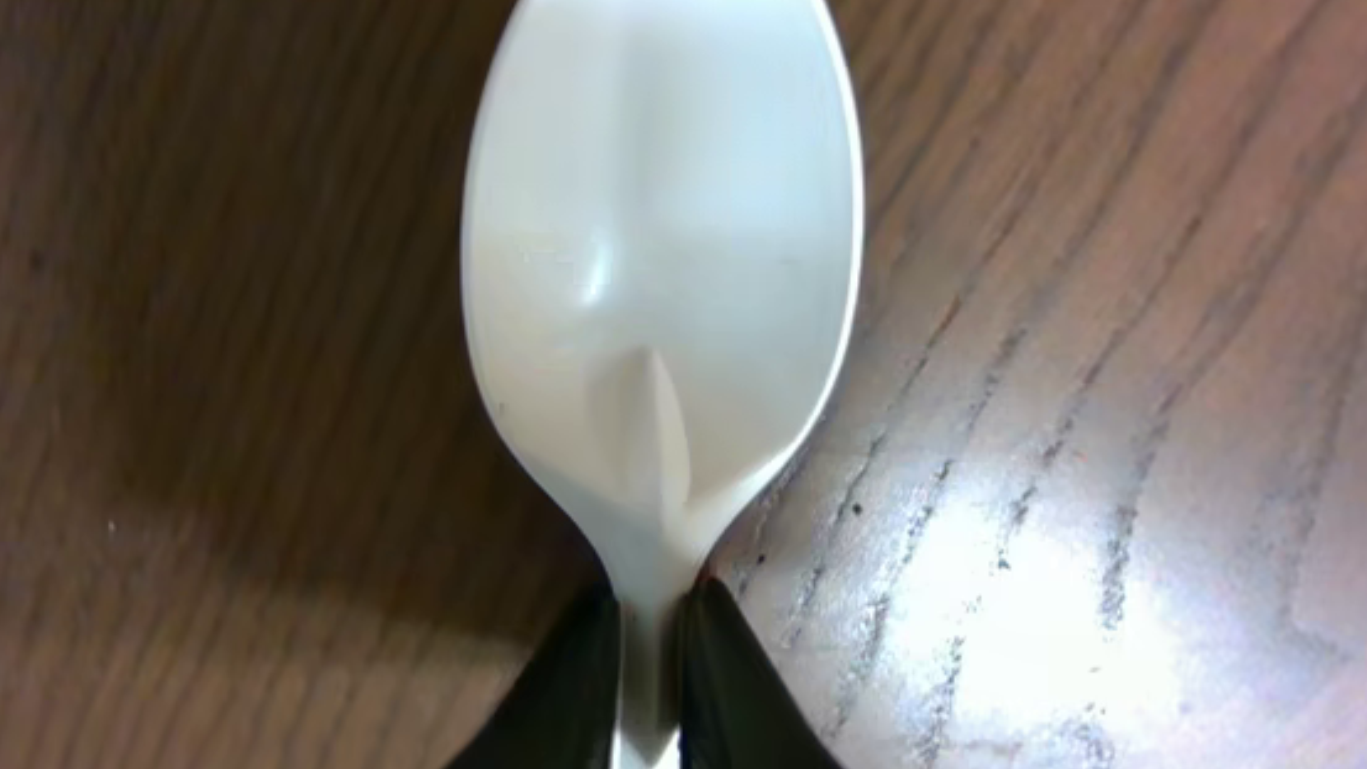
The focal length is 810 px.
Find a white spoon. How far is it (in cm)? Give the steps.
Pixel: (661, 226)
Edge pixels: (470, 353), (841, 353)
Size in pixels = 841 - 470 = 371 px
Real size ~ 3.8 cm
Distance from the camera = focal length * real size / size in pixels = 810 * 3.8 / 371 = 8.3 cm
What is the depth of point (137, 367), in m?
0.09
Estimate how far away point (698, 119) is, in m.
0.08
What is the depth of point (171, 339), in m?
0.09
